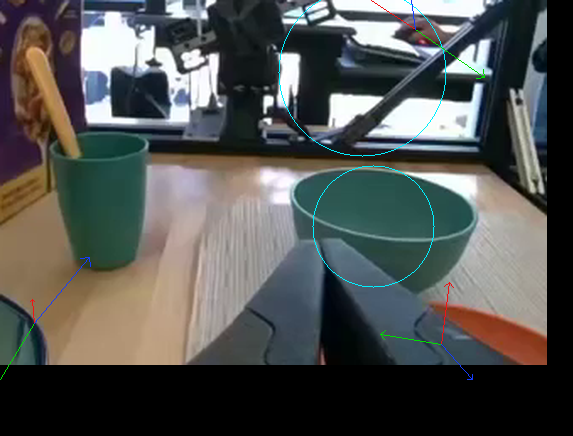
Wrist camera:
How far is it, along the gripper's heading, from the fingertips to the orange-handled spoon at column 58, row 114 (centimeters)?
34.3 centimeters.
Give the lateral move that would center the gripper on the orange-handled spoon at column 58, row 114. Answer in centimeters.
Left by 18.3 centimeters.
